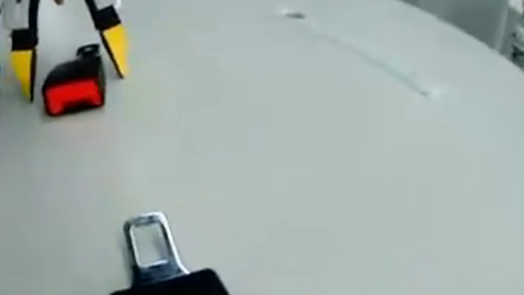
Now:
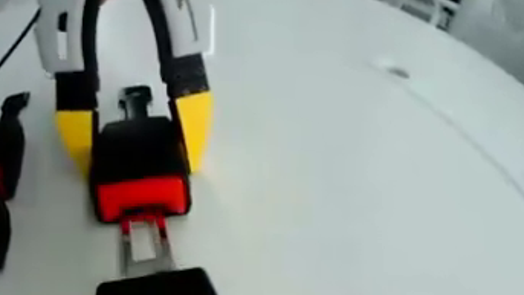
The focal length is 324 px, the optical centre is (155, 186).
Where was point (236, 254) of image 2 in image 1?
[134, 120]
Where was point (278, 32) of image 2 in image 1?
[195, 3]
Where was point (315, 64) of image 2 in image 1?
[218, 19]
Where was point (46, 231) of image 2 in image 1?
[17, 131]
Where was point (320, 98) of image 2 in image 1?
[214, 39]
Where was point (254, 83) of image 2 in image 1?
[164, 36]
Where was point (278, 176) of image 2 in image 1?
[169, 82]
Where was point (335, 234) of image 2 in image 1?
[205, 104]
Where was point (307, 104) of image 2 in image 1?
[202, 43]
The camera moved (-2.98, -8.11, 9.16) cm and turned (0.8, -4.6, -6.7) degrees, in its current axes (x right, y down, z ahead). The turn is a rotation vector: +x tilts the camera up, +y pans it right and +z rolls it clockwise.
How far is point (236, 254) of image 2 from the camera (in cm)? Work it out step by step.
In image 1: (134, 120)
Lens distortion: small
Without the rotation = (134, 120) rotated by (-0.8, 4.6, 6.7) degrees = (168, 124)
Shift in y = 124 - 254 = -130 px
Pixels from centre = 124 - 186 = -62 px
Depth = (focal length × move down - pixels from centre × move ahead) / shift = (324 × (-8.11) - (-62) × 9.16) / (-130) = (-2627.64 - (-567.92)) / (-130) = -2059.72 / (-130) = 15.8 cm
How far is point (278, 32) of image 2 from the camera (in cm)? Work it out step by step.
In image 1: (195, 3)
Lens distortion: too large to triangulate
Depth by eye ≈ 40.2 cm
